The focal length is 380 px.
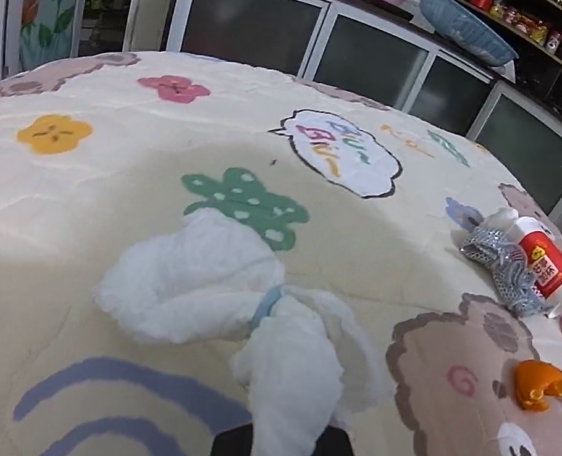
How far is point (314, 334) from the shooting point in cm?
10.7

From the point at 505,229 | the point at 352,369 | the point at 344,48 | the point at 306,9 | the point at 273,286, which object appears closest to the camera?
the point at 352,369

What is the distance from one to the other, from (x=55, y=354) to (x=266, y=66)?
1.30 metres

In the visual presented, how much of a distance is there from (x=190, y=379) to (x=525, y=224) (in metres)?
0.33

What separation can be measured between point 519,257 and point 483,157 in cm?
43.4

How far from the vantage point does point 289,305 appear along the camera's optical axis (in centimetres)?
12.0

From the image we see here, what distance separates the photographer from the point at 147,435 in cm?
12.0

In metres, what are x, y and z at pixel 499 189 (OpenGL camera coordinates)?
(0.356, 0.080, -0.551)

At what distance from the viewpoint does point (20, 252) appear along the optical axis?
0.16 metres

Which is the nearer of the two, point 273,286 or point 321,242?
point 273,286

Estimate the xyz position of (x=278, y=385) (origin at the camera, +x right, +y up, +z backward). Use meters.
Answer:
(0.000, -0.039, -0.088)

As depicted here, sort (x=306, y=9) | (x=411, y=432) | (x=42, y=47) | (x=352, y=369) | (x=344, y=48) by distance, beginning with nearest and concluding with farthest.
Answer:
(x=352, y=369), (x=411, y=432), (x=306, y=9), (x=344, y=48), (x=42, y=47)

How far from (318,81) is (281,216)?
1207 millimetres

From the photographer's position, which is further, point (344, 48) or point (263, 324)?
point (344, 48)

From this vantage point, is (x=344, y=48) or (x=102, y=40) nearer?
(x=344, y=48)

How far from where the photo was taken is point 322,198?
0.31 meters

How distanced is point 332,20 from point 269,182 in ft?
3.73

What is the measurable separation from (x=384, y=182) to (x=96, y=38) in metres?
2.98

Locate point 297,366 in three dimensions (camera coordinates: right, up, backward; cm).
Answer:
(0.4, -3.6, -9.4)

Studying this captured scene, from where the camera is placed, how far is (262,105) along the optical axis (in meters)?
0.44

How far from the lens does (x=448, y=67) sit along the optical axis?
1409 millimetres

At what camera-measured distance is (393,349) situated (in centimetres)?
20.0

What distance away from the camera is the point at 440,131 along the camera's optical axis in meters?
0.67
